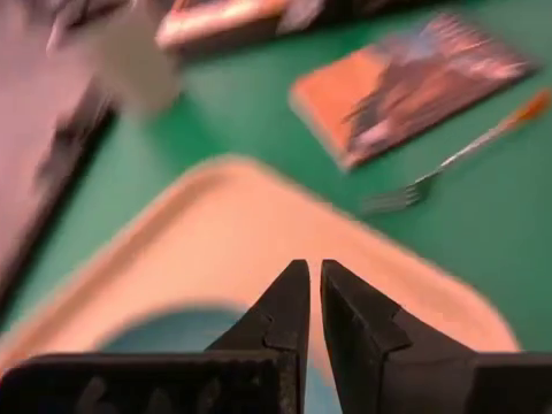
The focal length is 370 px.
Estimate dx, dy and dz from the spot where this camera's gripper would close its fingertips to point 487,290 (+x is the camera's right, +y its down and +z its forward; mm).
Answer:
(162, 48, 191)

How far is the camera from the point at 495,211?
347mm

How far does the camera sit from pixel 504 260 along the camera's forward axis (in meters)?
0.314

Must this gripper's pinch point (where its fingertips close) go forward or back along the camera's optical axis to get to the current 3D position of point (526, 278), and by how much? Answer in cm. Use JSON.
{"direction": "forward", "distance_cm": 19.0}

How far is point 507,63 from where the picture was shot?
1.533 ft

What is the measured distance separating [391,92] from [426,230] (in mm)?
225

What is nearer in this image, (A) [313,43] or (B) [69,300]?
(B) [69,300]

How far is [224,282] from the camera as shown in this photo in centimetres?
37.4

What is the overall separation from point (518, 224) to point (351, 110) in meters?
0.246

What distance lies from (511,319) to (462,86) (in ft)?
0.993

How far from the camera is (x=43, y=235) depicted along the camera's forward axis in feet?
1.679

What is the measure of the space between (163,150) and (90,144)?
6.40 inches

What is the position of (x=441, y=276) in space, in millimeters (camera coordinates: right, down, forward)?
(132, 56, 294)

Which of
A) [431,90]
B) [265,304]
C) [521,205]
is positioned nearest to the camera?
[265,304]

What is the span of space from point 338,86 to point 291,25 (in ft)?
0.735

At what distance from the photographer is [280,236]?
1.288 ft

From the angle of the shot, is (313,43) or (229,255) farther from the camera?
(313,43)

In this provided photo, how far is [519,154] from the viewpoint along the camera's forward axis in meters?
0.380

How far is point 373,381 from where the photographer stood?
61 mm

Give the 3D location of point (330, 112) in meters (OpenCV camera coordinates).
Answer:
(0.074, -0.128, 0.503)

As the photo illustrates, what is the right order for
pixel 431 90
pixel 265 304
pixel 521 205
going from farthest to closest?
pixel 431 90 → pixel 521 205 → pixel 265 304

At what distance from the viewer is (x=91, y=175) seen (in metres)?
0.572

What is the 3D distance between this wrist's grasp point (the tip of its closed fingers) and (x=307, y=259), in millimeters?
257

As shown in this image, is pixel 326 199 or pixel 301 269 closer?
pixel 301 269

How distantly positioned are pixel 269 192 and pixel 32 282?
0.315 metres

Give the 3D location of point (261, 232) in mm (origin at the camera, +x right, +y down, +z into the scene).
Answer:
(-15, 28, 403)

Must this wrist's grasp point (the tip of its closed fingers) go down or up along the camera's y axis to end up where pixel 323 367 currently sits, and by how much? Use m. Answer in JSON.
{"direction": "down", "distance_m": 0.107}
